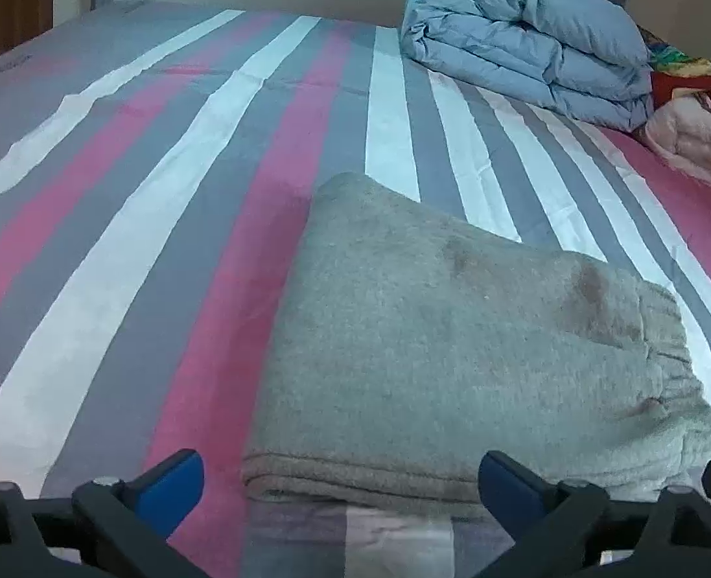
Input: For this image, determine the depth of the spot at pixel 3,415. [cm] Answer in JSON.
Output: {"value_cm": 20.3}
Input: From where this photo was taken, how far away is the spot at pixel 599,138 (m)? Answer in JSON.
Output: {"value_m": 0.786}
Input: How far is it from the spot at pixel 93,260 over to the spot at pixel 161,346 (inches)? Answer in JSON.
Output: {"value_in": 4.0}
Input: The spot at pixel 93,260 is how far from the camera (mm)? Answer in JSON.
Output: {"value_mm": 305}
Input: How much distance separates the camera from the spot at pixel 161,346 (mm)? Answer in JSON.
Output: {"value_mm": 262}
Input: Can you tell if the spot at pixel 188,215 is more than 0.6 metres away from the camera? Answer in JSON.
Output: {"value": false}
